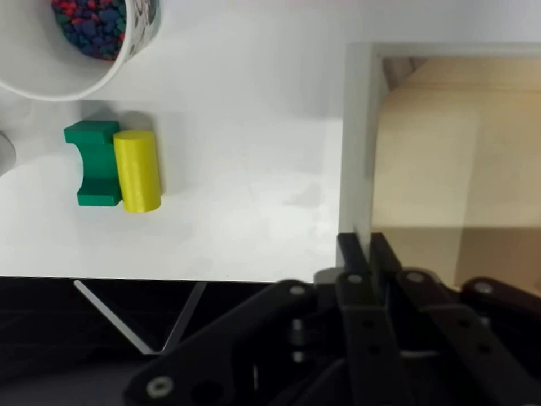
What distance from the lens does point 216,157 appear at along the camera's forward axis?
337 millimetres

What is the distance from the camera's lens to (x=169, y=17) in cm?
29.3

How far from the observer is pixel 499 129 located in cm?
20.3

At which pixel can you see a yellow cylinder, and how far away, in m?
(137,171), 0.314 m

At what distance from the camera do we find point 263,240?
1.211ft

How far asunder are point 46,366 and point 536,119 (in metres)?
1.573

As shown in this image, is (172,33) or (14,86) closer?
(14,86)

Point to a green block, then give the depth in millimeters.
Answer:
(98, 169), 329 millimeters

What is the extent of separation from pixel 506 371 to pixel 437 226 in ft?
0.507

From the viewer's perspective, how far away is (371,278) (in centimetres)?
13.1

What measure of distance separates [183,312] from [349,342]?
1149mm

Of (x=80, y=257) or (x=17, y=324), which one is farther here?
(x=17, y=324)

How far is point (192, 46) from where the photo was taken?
301 mm

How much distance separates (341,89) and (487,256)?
157mm

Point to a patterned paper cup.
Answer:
(141,29)

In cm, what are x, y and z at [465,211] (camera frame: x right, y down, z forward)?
(10.6, 0.5, 22.1)

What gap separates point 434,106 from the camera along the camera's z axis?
0.648 feet

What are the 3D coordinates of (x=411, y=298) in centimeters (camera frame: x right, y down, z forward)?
(4.0, 2.7, 11.5)

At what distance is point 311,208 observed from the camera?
0.354 meters
